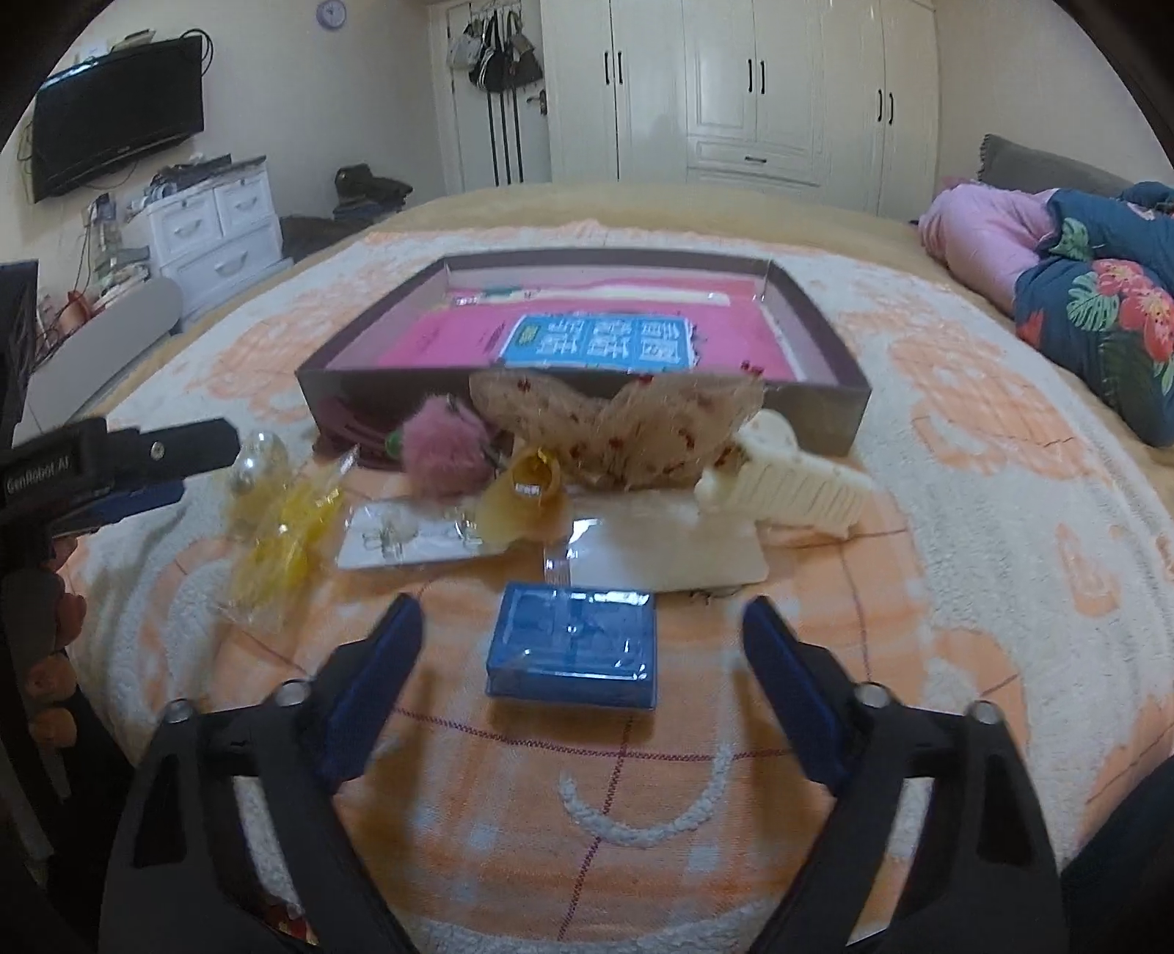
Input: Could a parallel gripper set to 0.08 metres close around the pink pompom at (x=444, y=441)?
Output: Yes.
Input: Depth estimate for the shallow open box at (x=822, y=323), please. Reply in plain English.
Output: 0.239 metres.
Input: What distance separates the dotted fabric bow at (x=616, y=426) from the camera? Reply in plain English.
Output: Roughly 0.134 metres.
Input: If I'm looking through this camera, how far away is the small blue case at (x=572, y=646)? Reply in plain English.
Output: That's 0.104 metres.
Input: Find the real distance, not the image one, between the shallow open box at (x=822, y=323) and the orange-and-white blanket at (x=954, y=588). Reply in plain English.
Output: About 0.178 metres apart.
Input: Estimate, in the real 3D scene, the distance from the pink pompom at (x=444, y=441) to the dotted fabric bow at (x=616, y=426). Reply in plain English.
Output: Looks like 0.064 metres.
